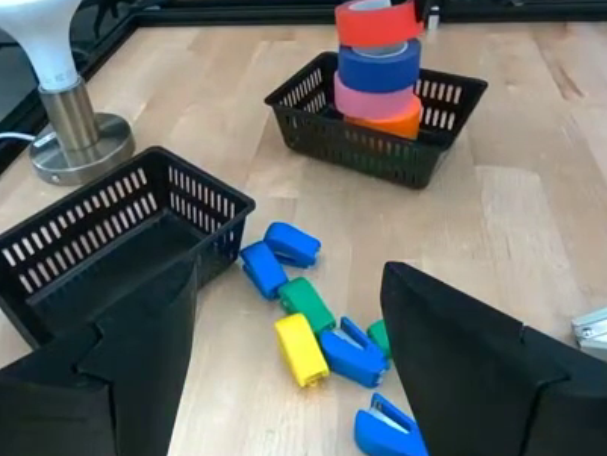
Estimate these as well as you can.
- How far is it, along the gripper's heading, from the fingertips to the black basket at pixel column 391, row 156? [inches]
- 10.8 inches.
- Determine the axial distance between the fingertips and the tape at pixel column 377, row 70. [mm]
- 277 millimetres.
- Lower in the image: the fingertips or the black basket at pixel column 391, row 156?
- The fingertips.
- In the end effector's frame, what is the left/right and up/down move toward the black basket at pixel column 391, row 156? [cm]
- Right: 10.6 centimetres; down: 4.5 centimetres.
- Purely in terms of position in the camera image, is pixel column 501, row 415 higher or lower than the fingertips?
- Lower.
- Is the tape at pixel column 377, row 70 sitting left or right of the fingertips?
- Right.
